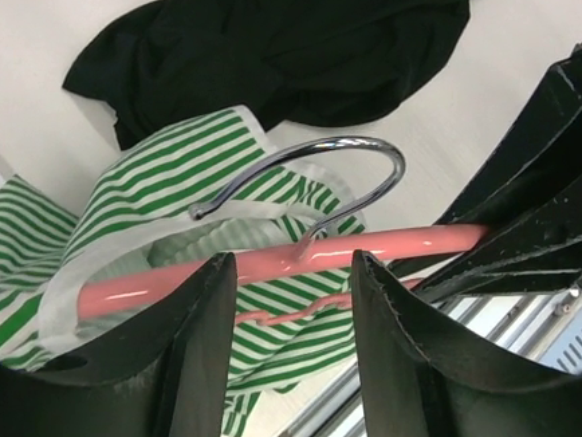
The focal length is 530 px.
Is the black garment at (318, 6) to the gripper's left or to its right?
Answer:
Right
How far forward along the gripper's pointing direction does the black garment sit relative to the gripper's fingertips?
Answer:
37.3 centimetres
